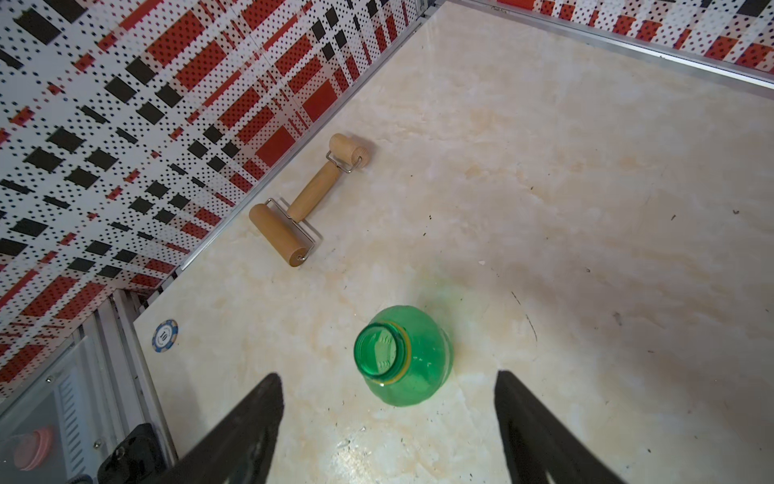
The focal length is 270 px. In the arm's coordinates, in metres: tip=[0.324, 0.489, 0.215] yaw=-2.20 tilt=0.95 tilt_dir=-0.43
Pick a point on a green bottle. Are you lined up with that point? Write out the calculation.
Green bottle: pixel (404, 353)
Going straight down, the gripper lands at: (430, 389)
Offset right in the picture ≈ -0.007 m
Offset up in the picture ≈ 0.017 m
Picture right, in the arm's axes = (cos(yaw), sin(yaw)) = (cos(-2.20), sin(-2.20)) = (-0.589, -0.808)
Picture up, in the arm's axes = (-sin(yaw), cos(yaw)) = (0.808, -0.589)
Move = offset right × picture right + offset up × picture up = -0.007 × (-0.589, -0.808) + 0.017 × (0.808, -0.589) = (0.018, -0.004) m
Target = tip + move = (0.324, 0.489) + (0.018, -0.004) = (0.342, 0.485) m
Length of the move = √(0.018² + (-0.004)²) = 0.018 m
Lined up (within 0.02 m)? 0.018 < 0.02, so yes
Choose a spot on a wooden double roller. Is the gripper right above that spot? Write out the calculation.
Wooden double roller: pixel (348, 152)
Going straight down, the gripper lands at: (430, 389)
Offset right in the picture ≈ -0.102 m
Offset up in the picture ≈ 0.262 m
Picture right, in the arm's axes = (cos(yaw), sin(yaw)) = (cos(-2.20), sin(-2.20)) = (-0.589, -0.808)
Picture up, in the arm's axes = (-sin(yaw), cos(yaw)) = (0.808, -0.589)
Move = offset right × picture right + offset up × picture up = -0.102 × (-0.589, -0.808) + 0.262 × (0.808, -0.589) = (0.272, -0.072) m
Target = tip + move = (0.324, 0.489) + (0.272, -0.072) = (0.596, 0.417) m
Length of the move = √(0.272² + (-0.072)²) = 0.281 m
Lined up (within 0.02 m)? 0.281 ≥ 0.02, so no
